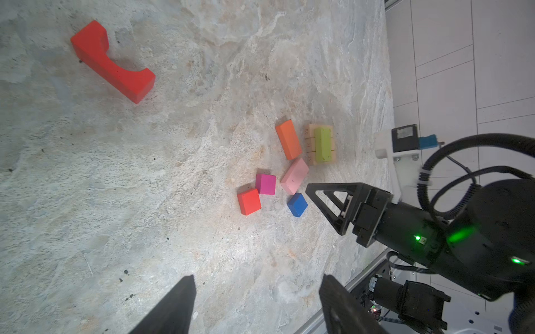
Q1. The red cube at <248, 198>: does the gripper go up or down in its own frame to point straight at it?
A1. In the gripper frame, the vertical direction toward the red cube at <248, 198> is down.

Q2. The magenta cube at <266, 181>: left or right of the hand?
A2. My answer: right.

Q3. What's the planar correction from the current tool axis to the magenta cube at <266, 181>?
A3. The gripper should go 1.6 cm to the right and 5.0 cm down.

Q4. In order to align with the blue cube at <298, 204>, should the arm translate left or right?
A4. Hmm, right.

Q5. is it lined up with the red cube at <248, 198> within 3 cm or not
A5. nope

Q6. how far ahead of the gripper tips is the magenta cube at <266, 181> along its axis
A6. 20.0 cm or so.

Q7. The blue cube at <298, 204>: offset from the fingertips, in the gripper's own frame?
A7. In gripper coordinates, the offset from the fingertips to the blue cube at <298, 204> is 7.6 cm to the right, 10.3 cm down and 21.7 cm forward.

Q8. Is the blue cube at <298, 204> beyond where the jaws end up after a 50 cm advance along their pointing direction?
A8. nope

